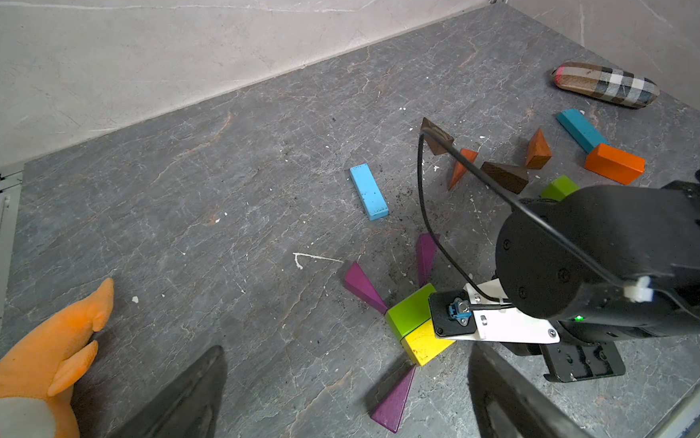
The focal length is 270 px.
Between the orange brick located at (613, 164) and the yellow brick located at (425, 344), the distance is 38.9 centimetres.
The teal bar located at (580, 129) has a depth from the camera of 44.7 centimetres.
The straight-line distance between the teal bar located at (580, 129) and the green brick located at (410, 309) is 42.5 centimetres.
